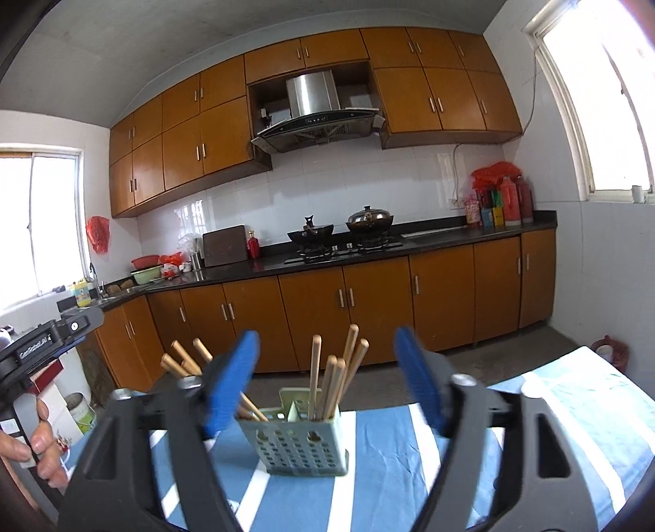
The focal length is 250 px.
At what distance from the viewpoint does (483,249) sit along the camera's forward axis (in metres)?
1.303

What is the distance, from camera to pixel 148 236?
215.9cm

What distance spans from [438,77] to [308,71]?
933mm

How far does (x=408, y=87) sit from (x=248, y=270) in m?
1.648

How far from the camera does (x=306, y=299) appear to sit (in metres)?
1.466

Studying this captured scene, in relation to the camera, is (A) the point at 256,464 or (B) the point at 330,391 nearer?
(B) the point at 330,391

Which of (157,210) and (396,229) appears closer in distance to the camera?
(396,229)

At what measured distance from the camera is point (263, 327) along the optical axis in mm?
1528

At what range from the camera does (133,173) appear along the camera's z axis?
5.400 ft

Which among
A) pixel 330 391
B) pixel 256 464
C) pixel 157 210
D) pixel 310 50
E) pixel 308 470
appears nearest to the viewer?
pixel 330 391

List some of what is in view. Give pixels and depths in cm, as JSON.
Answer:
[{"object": "blue striped cloth", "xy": [409, 446], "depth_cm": 31.3}, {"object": "green utensil holder", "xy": [301, 442], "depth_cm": 26.6}]

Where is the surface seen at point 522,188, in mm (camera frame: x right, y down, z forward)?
(1436, -565, 1379)

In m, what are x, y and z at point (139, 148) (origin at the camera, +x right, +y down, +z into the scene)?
(-1.665, -1.042, 1.597)

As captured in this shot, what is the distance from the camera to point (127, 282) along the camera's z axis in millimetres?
1843

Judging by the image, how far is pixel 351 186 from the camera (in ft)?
6.160

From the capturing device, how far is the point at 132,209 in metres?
1.769

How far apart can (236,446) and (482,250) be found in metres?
1.506

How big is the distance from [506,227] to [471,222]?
352 mm
